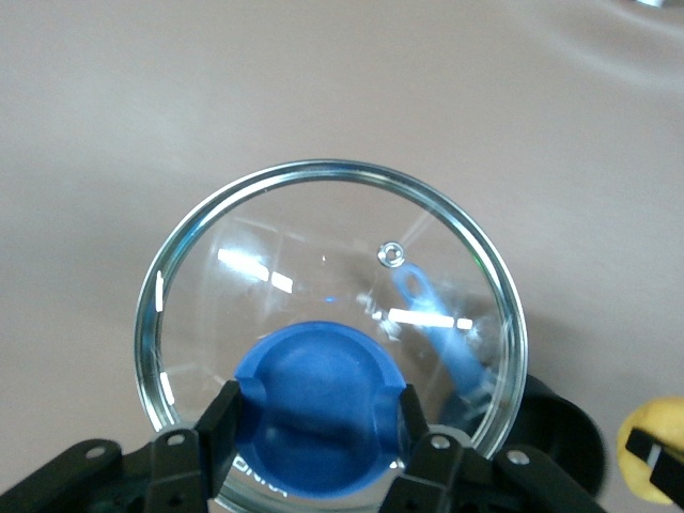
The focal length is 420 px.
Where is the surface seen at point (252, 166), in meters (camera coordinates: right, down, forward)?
(-0.108, -0.111, 0.484)

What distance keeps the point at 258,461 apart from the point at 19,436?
57.4 cm

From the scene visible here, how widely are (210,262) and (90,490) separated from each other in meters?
0.154

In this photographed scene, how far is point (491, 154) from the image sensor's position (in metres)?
0.479

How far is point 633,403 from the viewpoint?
1.678 ft

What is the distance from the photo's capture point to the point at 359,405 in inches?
5.33

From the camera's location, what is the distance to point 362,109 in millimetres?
476

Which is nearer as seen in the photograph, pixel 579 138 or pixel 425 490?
pixel 425 490

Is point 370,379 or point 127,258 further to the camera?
point 127,258

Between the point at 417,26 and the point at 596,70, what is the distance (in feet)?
0.692

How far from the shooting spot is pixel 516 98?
1.549 feet

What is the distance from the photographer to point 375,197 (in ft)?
1.284

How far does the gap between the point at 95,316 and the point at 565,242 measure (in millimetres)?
577

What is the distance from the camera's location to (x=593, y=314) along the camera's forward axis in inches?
19.64

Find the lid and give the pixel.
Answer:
(320, 277)

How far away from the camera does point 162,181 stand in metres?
0.487

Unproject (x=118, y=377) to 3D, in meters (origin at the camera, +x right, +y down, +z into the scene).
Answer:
(-0.285, 0.146, 0.515)

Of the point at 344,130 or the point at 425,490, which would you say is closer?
the point at 425,490
